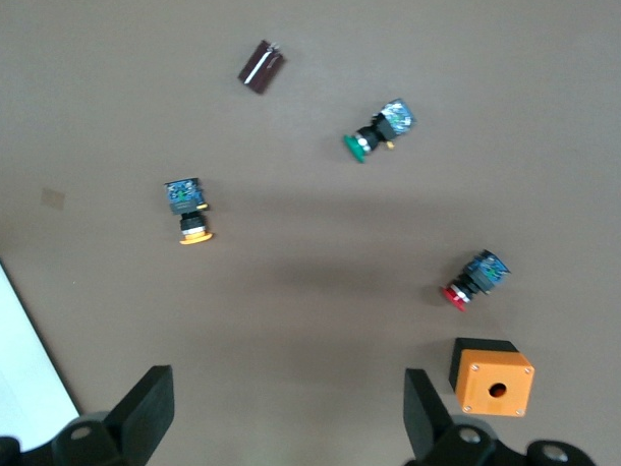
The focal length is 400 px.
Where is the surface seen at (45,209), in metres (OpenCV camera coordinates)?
(-0.347, -0.031, 0.517)

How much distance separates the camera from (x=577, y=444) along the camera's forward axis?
0.556 meters

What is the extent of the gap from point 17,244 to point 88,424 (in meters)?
0.535

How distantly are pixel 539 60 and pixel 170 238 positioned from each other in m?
0.494

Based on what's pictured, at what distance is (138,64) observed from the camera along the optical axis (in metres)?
0.467

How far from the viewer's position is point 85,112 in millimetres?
484

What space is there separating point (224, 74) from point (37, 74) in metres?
0.228

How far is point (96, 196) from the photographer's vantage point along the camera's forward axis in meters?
0.509

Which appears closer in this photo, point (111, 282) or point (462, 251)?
point (462, 251)

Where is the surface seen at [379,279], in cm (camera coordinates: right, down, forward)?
(9.0, 6.0, 51.3)

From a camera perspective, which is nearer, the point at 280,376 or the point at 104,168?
the point at 104,168

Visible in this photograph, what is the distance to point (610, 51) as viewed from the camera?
0.433 m

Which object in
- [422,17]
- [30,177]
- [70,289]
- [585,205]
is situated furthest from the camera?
[70,289]

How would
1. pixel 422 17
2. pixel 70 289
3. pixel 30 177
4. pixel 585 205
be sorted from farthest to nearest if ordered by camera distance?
pixel 70 289 > pixel 30 177 > pixel 585 205 > pixel 422 17

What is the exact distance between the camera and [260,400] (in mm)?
567

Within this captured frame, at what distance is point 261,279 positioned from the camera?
1.715 ft

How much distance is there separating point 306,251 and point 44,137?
359 mm

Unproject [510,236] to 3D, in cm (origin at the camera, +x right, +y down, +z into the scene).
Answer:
(25.2, 0.5, 49.0)

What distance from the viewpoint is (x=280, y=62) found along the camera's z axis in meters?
0.450

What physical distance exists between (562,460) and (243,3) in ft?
1.610

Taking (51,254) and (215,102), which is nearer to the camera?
(215,102)

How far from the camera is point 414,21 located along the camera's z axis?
43.8cm

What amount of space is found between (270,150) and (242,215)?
90 millimetres
